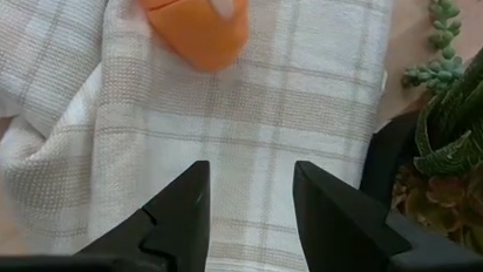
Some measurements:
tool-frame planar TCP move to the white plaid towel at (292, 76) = Right by 25 millimetres, then up by 7 millimetres.
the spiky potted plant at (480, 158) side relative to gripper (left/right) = Right.
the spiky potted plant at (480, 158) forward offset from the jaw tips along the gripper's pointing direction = 44 millimetres.
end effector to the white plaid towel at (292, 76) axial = 93 millimetres.
